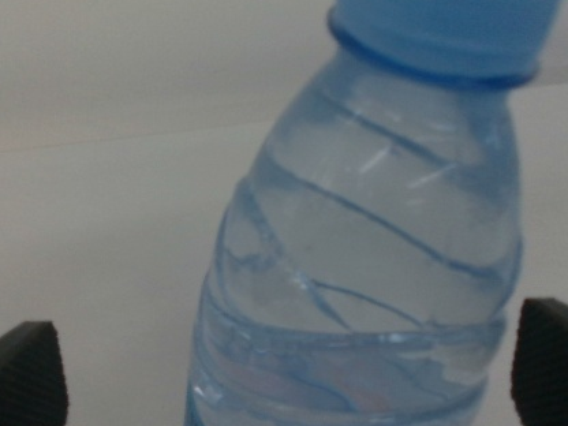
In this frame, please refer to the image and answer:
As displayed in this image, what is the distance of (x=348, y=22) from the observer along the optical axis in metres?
0.409

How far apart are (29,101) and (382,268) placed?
0.704 feet

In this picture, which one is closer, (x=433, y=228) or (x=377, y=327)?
(x=377, y=327)

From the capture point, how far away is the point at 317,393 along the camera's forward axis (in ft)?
0.749

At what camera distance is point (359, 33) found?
0.417m

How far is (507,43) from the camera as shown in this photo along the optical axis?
0.486 metres

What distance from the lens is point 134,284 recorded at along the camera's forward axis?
0.255 m

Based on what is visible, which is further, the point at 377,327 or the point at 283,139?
the point at 283,139

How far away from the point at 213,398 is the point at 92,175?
0.137 meters

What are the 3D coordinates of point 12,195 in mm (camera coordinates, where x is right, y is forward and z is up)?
(-126, 285, 8)

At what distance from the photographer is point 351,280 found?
0.898ft

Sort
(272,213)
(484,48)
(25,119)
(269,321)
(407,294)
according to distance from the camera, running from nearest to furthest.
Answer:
(269,321) < (407,294) < (272,213) < (25,119) < (484,48)

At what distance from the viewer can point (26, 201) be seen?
0.933ft

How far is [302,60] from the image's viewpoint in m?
0.410

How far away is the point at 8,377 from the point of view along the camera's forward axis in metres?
0.096

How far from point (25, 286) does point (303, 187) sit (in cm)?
14.2

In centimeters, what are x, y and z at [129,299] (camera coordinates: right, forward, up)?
(-6.2, 24.8, -3.5)

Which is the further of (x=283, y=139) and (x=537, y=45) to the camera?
(x=537, y=45)

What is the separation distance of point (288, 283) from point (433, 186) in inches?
4.45

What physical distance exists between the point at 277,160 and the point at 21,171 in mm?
130

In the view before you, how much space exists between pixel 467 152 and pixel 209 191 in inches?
6.23

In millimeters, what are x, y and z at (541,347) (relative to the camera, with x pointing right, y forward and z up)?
(44, 109, -23)

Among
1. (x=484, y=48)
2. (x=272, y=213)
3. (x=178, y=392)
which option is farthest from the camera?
(x=484, y=48)
